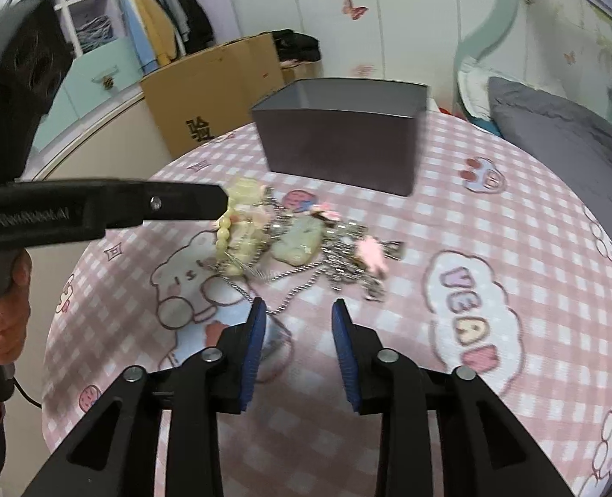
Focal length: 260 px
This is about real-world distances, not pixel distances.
d(the point at (223,112), the point at (161,347)): 805 mm
distance camera to the point at (161,347): 143 mm
the point at (273,110) depth (from camera): 190 mm
the point at (127,120) depth (from camera): 723 mm
the point at (223,112) depth beyond the point at (111,193): 679 mm
camera depth of the point at (316,307): 149 mm
